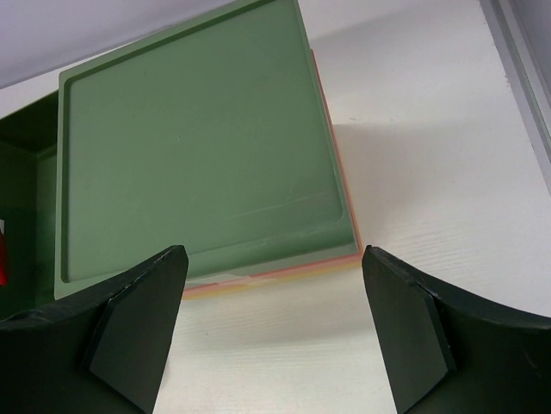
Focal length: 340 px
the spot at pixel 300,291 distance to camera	15.5 in.
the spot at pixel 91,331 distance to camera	2.9 in.
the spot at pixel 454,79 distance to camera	15.8 in.
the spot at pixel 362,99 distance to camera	16.8 in.
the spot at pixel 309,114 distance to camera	7.9 in.
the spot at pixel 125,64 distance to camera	10.1 in.
